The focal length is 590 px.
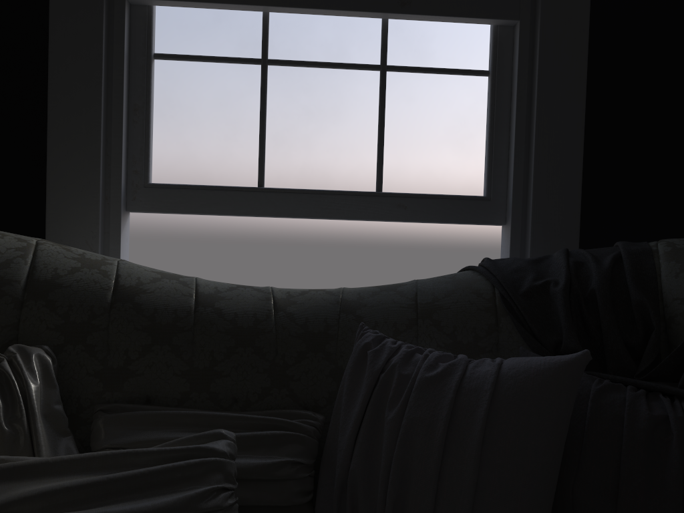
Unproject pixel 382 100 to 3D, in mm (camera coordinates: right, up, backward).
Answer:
(146, 606, -2140)

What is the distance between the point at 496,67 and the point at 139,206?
137 cm

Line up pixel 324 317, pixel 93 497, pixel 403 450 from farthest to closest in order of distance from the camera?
1. pixel 324 317
2. pixel 403 450
3. pixel 93 497

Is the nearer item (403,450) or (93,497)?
(93,497)

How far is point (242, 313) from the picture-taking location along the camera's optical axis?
156 centimetres

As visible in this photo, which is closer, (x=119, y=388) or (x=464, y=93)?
(x=119, y=388)

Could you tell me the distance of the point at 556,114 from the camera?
208cm

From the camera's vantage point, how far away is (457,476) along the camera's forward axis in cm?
113

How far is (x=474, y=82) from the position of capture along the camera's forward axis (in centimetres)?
217

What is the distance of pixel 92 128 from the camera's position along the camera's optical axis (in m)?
1.99

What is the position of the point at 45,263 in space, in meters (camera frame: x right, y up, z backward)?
(-0.76, 0.01, -1.51)

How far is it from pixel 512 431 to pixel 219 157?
1432 mm

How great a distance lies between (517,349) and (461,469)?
0.46m

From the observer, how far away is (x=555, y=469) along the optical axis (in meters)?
1.16

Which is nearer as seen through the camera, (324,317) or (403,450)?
(403,450)

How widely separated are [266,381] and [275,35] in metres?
1.29

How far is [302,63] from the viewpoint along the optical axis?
2.12m

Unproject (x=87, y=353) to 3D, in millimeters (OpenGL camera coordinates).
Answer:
(-620, -206, -1444)

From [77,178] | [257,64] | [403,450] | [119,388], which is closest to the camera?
[403,450]

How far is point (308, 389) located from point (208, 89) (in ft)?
3.92

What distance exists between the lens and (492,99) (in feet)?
7.05

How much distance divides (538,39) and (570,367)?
4.42 ft

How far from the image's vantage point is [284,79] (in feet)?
6.98
